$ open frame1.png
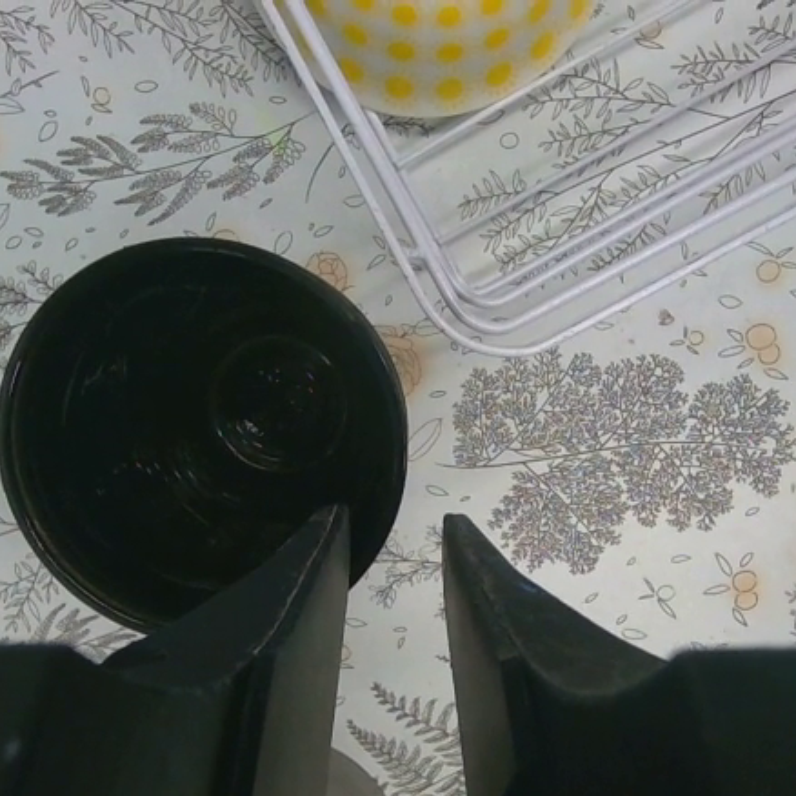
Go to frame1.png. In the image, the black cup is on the left.
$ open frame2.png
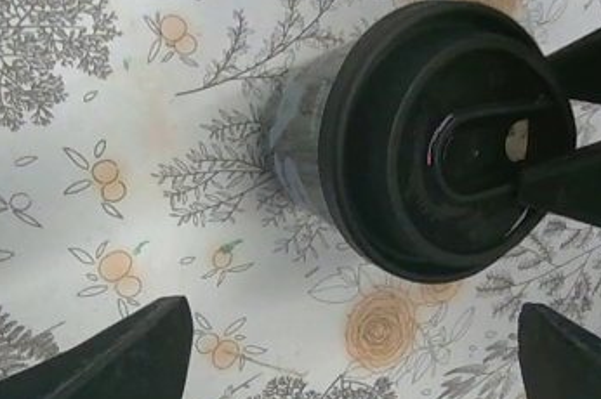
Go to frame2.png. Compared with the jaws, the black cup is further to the right in the image.
